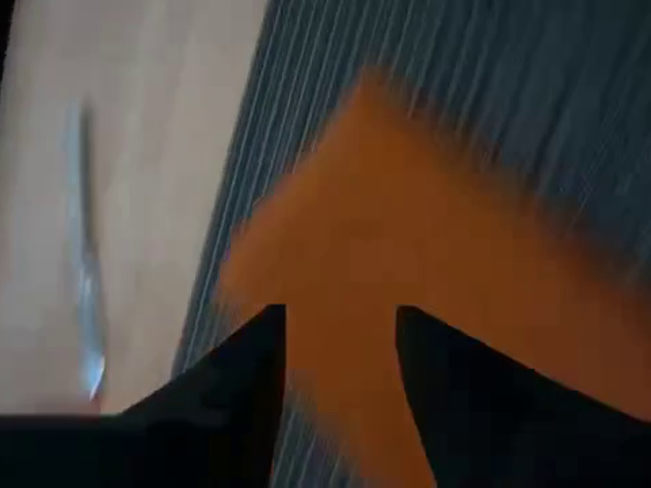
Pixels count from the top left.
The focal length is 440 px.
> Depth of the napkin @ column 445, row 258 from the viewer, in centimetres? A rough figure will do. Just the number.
18
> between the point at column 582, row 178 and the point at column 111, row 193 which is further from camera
point at column 111, row 193
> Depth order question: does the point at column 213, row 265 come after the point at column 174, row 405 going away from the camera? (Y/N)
Y
